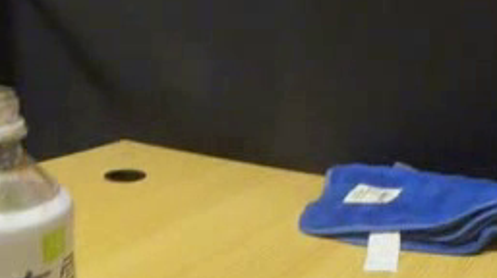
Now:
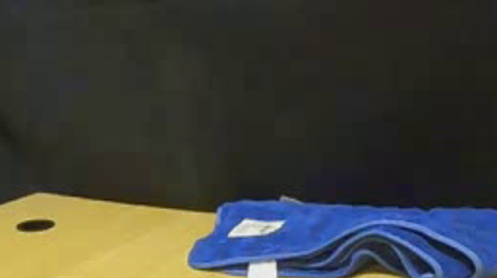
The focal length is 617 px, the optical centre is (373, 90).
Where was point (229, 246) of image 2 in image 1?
[345, 212]
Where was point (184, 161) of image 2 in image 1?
[287, 118]
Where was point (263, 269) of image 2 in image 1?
[386, 240]
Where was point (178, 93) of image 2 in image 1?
[296, 48]
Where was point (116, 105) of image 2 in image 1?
[225, 56]
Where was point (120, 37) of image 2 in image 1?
out of view
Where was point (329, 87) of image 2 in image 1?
[466, 53]
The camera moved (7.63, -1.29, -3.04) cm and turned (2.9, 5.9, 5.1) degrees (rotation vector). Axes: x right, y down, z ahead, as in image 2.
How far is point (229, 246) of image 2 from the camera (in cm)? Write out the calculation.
Match in image 1: (345, 212)
Lens distortion: too large to triangulate
Depth: about 62.4 cm
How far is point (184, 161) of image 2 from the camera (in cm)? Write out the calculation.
Match in image 1: (287, 118)
Lens distortion: too large to triangulate
Depth: about 76.5 cm
